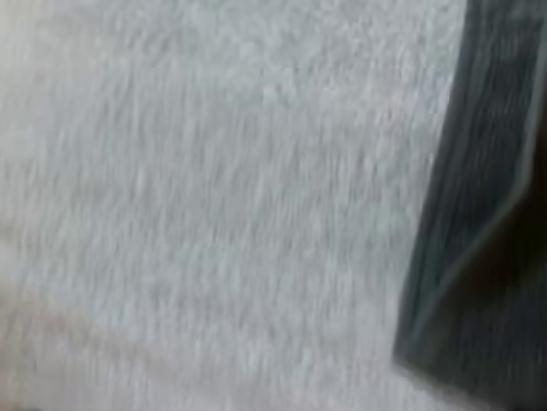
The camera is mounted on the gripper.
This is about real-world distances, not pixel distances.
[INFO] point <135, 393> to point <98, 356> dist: 2.2 centimeters
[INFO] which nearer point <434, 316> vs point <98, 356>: point <434, 316>
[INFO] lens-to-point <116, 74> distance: 32.8 centimeters
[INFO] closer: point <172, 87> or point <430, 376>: point <430, 376>
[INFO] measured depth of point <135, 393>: 33.2 centimeters
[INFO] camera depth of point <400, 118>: 27.5 centimeters
